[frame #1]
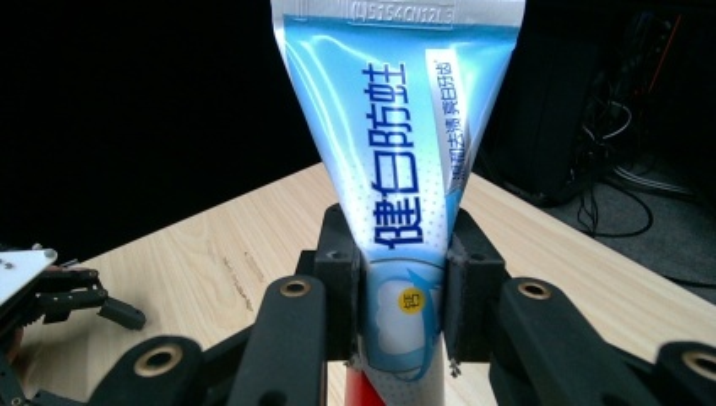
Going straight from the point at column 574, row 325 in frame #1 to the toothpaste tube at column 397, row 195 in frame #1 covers 42 mm.
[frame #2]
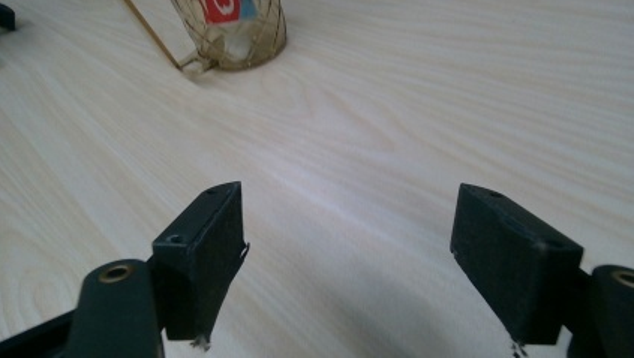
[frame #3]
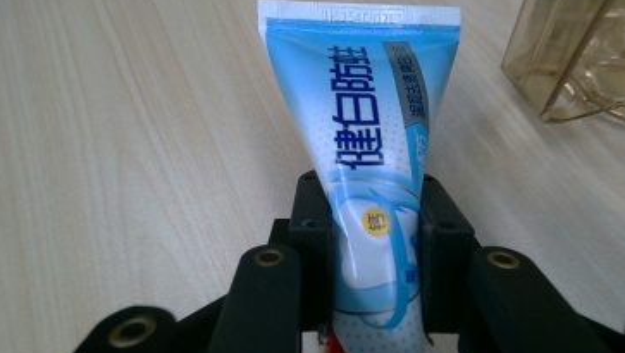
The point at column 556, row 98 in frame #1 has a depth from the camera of 1286 mm.
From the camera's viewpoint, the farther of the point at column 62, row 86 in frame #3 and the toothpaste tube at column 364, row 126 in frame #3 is the point at column 62, row 86 in frame #3.
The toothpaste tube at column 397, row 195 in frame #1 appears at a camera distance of 84 mm.
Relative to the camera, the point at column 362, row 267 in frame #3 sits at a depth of 78 mm.
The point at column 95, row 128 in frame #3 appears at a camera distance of 166 mm.
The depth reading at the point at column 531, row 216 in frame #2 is 77 mm.
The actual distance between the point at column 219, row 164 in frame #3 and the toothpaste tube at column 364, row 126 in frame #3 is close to 81 mm.
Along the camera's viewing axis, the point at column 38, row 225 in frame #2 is 183 mm out.
